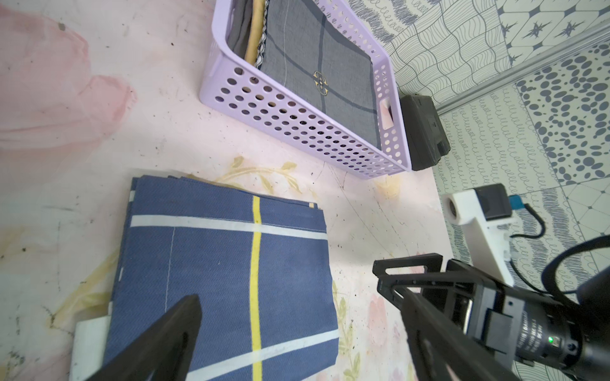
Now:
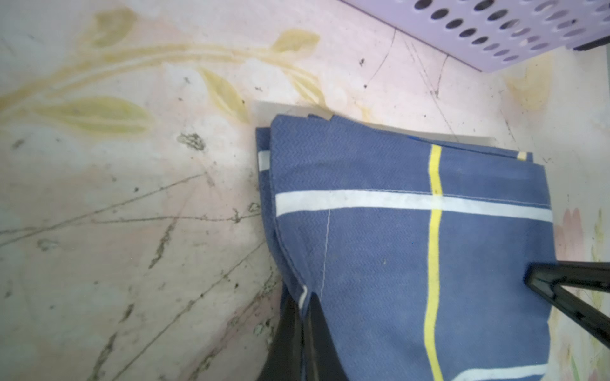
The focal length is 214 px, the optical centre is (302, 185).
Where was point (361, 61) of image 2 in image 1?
[311, 173]
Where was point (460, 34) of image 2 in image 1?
[349, 166]
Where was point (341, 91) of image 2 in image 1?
[304, 184]
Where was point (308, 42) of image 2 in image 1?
[292, 166]
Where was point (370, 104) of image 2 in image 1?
[315, 190]
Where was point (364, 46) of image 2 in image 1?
[312, 167]
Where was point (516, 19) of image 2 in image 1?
[365, 164]
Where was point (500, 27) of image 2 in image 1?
[362, 166]
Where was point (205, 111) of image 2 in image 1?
[260, 189]
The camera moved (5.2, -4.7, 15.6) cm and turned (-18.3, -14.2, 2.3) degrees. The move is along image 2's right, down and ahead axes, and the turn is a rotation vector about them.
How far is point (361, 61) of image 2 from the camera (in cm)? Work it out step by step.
Match in image 1: (311, 173)
Lens distortion: small, but non-square pixels can throw off triangulation
Depth: about 12.4 cm
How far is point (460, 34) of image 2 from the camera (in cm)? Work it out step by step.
Match in image 1: (349, 166)
Lens distortion: small, but non-square pixels can throw off triangulation
Depth: about 14.0 cm
